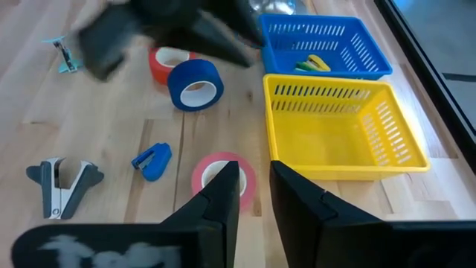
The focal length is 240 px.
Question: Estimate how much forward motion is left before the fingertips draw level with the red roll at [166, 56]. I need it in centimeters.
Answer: 23.8 centimeters.

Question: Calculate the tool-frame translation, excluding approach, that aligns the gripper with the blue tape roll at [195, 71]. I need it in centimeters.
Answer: 5.4 centimeters to the left and 2.8 centimeters up.

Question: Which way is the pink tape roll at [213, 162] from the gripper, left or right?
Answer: Left.

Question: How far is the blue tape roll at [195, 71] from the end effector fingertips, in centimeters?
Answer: 17.7 centimeters.

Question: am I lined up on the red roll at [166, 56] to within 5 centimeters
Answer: No.

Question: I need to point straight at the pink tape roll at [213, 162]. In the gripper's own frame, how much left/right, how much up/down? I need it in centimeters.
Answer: 3.3 centimeters to the left and 5.5 centimeters down.

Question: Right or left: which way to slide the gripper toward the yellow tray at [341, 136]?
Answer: Right.

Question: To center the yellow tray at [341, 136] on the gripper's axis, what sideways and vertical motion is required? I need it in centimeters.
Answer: 11.9 centimeters to the right and 5.4 centimeters down.

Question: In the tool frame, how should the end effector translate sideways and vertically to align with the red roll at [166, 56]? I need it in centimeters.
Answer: 10.4 centimeters to the left and 3.8 centimeters up.

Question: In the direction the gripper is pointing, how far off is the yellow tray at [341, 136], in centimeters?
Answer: 18.6 centimeters.

